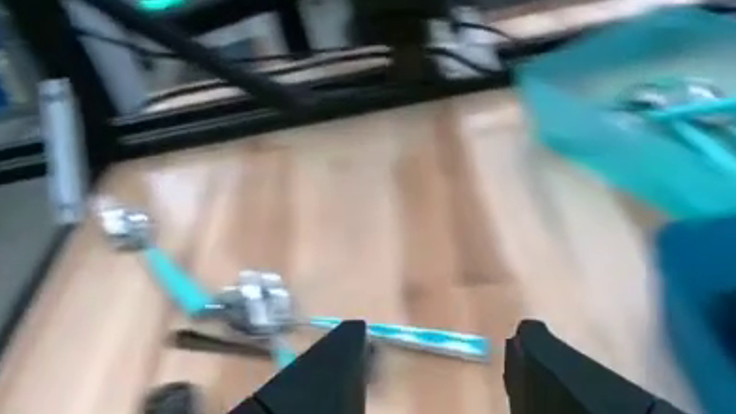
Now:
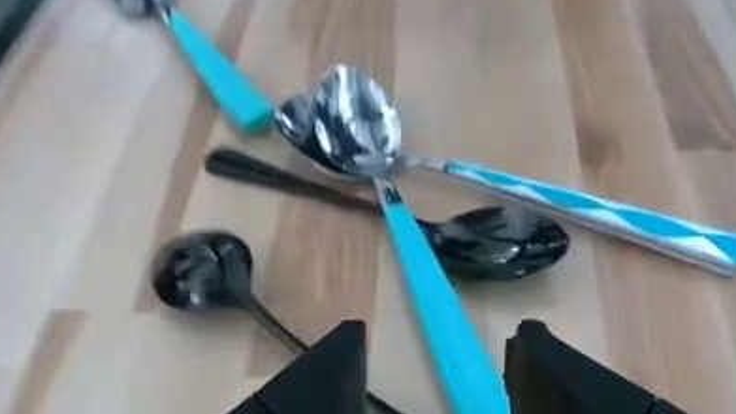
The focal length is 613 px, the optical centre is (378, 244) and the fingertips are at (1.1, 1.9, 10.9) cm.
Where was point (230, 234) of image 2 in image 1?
[188, 382]
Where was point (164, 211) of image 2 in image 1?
[145, 376]
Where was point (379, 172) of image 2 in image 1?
[274, 331]
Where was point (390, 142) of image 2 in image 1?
[282, 311]
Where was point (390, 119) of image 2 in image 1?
[282, 297]
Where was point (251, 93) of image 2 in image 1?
[199, 292]
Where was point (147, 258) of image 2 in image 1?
[135, 407]
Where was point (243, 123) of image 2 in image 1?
[193, 311]
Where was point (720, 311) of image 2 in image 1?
[476, 385]
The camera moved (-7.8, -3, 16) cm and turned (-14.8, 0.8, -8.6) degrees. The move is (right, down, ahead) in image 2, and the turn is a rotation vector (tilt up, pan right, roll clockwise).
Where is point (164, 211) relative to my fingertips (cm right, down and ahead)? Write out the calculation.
Match in image 1: (145, 376)
Lens distortion: small
Without the rotation = (145, 376) rotated by (14.8, -0.8, 8.6) degrees = (133, 180)
Disparity in x = 133 - 164 = -31 px
Pixels from centre = 133 - 378 = -245 px
Depth = (focal length * move right - pixels from centre * move ahead) / disparity = (613 * (-7.8) - (-245) * 16) / (-31) = (-4781.4 - (-3920)) / (-31) = -861.4 / (-31) = 27.8 cm
Right of the camera = (x - centre x) * depth / focal length = (164 - 378) * 27.8 / 613 = -9.7 cm
Down from the camera = (y - centre y) * depth / focal length = (211 - 244) * 27.8 / 613 = -1.5 cm
From the fingertips = (right, down, depth) - fingertips = (-9.7, -1.5, 27.8) - (1.1, 1.9, 10.9) = (-10.8, -3.4, 16.9) cm
Is that point where the fingertips would close? no
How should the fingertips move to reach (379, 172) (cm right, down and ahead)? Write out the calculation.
Match in image 1: (274, 331)
Lens distortion: small
Without the rotation = (274, 331) rotated by (14.8, -0.8, 8.6) degrees = (265, 155)
Disparity in x = 265 - 379 = -114 px
Pixels from centre = 265 - 378 = -113 px
Depth = (focal length * move right - pixels from centre * move ahead) / disparity = (613 * (-7.8) - (-113) * 16) / (-114) = (-4781.4 - (-1808)) / (-114) = -2973.4 / (-114) = 26.1 cm
Right of the camera = (x - centre x) * depth / focal length = (379 - 378) * 26.1 / 613 = 0.0 cm
Down from the camera = (y - centre y) * depth / focal length = (172 - 244) * 26.1 / 613 = -3.1 cm
From the fingertips = (right, down, depth) - fingertips = (0.0, -3.1, 26.1) - (1.1, 1.9, 10.9) = (-1.1, -5.0, 15.2) cm
Is that point where the fingertips would close? no
